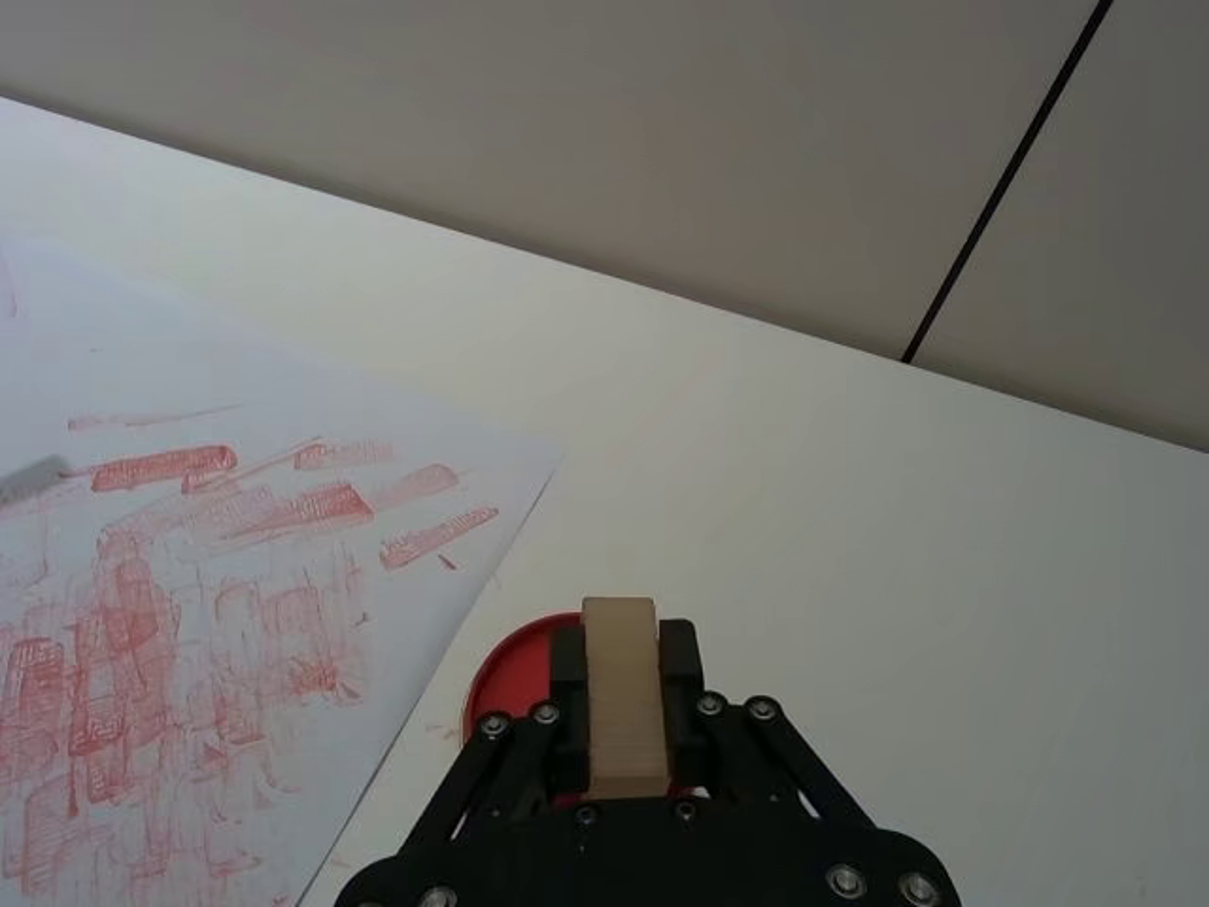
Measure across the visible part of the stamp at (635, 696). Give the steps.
Real size ≈ 1.5 cm
Endpoints: (588, 698), (662, 696)
Apparent size = √((662 - 588)² + (698 - 696)²) = 74 px
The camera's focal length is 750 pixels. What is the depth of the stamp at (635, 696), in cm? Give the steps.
Depth = focal length · real size / apparent size = 750 · 1.5 / 74 = 15.2 cm
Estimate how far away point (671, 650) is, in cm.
15.8
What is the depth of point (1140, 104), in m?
0.254
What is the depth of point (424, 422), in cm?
28.1
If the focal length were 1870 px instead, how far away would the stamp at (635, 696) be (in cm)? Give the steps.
Depth = focal length · real size / apparent size = 1870 · 1.5 / 74 = 37.9 cm
